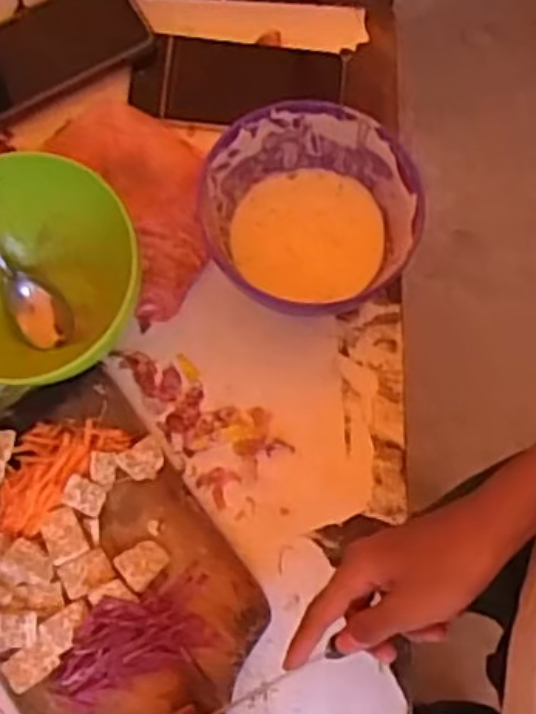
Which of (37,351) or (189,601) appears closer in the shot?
(189,601)

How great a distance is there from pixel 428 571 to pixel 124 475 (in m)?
0.234

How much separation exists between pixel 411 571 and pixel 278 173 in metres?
0.329

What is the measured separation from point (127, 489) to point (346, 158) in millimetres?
284

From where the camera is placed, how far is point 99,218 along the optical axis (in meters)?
0.608

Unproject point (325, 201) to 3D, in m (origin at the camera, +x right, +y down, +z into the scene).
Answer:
(0.042, -0.112, 0.669)

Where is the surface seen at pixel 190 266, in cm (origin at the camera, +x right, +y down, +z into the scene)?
(-5.5, -6.4, 66.1)

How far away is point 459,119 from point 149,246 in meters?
1.018

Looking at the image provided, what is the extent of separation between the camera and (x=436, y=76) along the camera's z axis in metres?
1.547

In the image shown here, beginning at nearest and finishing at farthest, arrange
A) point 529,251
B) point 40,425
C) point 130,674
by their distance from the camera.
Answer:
point 130,674, point 40,425, point 529,251

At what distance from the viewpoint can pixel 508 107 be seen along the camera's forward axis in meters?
1.582

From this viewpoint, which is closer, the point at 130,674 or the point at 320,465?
the point at 130,674

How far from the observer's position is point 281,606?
0.588 metres

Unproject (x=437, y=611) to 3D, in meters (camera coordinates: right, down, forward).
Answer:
(0.090, 0.134, 0.457)

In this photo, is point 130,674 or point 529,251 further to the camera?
point 529,251

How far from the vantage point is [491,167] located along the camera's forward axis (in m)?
1.526

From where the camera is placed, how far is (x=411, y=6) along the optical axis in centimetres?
156.5

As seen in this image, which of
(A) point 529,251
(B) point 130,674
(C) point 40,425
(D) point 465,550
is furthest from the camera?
(A) point 529,251

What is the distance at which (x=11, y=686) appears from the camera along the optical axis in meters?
0.555

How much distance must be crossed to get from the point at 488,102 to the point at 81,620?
1276 millimetres

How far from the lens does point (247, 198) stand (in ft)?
2.183

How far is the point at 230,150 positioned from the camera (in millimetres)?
640

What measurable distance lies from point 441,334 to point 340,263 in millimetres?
781
